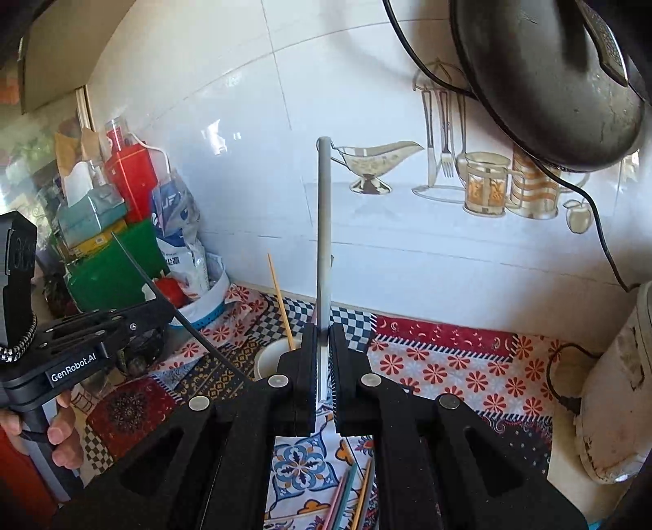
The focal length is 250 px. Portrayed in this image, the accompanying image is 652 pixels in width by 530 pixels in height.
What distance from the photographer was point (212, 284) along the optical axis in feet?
1.642

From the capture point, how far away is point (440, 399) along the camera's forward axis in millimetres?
65

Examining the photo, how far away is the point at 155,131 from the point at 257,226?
0.346m

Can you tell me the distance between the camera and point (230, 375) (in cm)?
41.6

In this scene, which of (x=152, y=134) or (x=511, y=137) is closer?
(x=511, y=137)

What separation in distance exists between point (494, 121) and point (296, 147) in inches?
10.00

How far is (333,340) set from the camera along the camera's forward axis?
10.6cm

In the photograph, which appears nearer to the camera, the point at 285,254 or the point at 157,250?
the point at 285,254

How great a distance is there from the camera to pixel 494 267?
0.909 feet

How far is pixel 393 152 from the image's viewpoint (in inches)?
10.37

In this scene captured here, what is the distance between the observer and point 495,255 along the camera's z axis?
0.268 m

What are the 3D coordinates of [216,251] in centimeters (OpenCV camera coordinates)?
(-24.0, -4.2, 56.0)

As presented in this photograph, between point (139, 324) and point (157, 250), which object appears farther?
point (157, 250)

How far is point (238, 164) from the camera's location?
1.245 feet

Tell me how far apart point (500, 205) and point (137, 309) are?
1.199 ft

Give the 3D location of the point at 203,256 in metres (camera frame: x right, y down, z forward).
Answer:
(-0.220, -0.024, 0.444)

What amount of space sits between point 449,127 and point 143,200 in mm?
636

